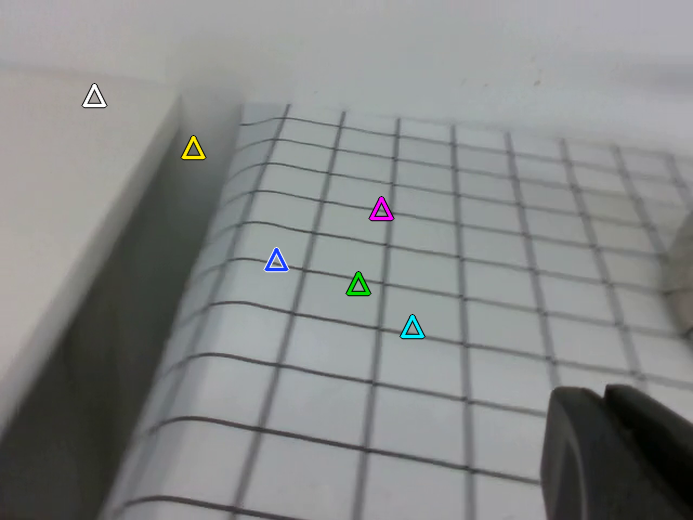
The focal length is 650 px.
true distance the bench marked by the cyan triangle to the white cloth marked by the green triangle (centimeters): 4.7
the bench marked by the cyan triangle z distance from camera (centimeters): 38.3
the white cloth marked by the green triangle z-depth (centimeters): 40.7
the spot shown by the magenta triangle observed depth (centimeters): 47.6
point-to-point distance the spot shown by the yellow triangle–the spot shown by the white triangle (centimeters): 10.0
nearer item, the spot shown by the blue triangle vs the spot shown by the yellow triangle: spot shown by the blue triangle
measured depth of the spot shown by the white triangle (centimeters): 54.4
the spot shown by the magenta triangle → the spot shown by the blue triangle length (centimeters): 10.2
